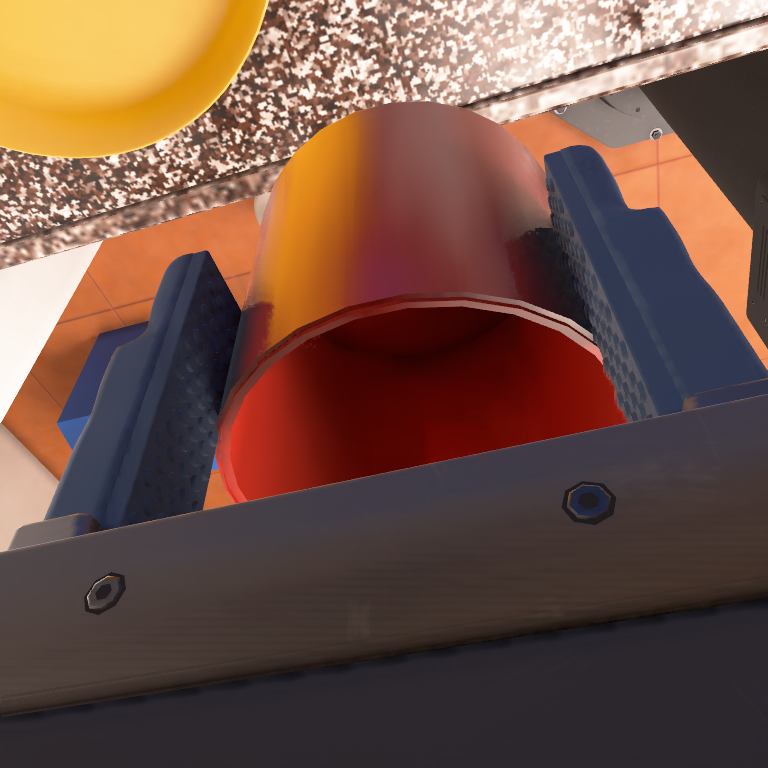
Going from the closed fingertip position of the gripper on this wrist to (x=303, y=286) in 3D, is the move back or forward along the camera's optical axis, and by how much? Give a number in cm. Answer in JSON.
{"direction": "back", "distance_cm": 2.4}

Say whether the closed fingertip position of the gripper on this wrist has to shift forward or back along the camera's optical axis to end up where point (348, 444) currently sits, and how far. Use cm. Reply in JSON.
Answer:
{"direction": "forward", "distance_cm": 4.7}

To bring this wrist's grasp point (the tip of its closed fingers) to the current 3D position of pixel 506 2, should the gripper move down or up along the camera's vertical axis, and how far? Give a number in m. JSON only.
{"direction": "up", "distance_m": 0.220}

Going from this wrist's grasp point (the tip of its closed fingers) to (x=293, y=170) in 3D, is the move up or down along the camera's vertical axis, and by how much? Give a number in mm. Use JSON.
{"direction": "up", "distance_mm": 24}

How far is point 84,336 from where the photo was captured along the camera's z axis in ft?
5.935

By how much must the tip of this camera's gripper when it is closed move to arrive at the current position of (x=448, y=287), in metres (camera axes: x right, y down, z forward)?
(0.012, 0.015, -0.036)

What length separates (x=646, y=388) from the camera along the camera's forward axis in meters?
0.088

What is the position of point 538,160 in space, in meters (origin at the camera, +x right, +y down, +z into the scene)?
(0.339, -0.491, 1.485)

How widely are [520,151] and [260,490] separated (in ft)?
0.357

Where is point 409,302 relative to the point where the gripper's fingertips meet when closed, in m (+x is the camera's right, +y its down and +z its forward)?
(0.005, 0.018, -0.036)

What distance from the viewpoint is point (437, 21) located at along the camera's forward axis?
1.491ft

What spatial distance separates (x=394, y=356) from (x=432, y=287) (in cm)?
12.0

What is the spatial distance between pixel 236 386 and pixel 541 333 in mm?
107

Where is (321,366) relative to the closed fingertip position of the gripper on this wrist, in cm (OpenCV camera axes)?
(-1.9, 2.6, 6.3)

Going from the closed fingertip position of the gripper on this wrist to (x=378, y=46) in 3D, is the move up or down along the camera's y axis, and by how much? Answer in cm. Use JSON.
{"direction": "up", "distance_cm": 20.0}

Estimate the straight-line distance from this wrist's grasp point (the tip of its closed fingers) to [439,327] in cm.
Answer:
7.9

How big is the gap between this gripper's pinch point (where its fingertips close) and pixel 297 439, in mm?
62

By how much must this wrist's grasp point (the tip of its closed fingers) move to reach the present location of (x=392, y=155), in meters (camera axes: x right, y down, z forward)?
(0.003, -0.020, 0.002)

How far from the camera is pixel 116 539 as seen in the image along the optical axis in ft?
0.251

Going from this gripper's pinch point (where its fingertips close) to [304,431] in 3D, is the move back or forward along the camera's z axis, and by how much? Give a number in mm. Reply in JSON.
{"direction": "forward", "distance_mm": 38}
